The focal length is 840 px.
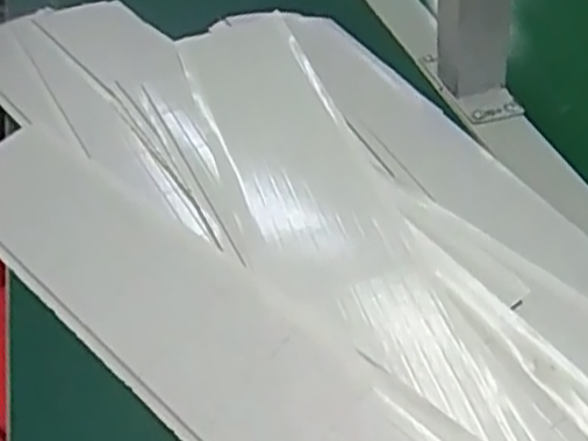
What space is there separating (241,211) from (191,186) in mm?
52

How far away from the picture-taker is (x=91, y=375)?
0.422 metres

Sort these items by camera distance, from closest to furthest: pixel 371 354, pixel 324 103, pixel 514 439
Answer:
pixel 514 439 → pixel 371 354 → pixel 324 103

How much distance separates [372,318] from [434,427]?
2.48 inches

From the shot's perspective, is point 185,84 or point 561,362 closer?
point 561,362

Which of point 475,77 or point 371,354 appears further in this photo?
point 475,77

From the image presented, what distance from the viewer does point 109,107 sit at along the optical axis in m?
0.593

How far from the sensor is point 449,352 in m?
0.368

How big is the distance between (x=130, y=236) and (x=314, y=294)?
125 millimetres

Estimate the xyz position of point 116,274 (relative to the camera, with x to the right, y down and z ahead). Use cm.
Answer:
(-9.5, 2.9, 46.3)

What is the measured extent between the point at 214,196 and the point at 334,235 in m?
0.082

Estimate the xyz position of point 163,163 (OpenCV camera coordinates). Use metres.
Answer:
(-0.080, -0.035, 0.527)

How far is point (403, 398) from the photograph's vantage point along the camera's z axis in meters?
0.356

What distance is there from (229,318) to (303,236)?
59 mm

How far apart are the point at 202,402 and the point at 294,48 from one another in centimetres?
29.5

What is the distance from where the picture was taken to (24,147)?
579 mm

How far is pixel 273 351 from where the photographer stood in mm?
395

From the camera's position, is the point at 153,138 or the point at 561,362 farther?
the point at 153,138

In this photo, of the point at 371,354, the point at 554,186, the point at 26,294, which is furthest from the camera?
the point at 554,186

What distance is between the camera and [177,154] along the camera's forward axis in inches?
20.57

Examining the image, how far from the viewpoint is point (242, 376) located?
393mm

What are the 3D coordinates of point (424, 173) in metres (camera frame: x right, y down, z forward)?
(0.097, -0.035, 0.618)

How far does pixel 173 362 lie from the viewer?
414 mm
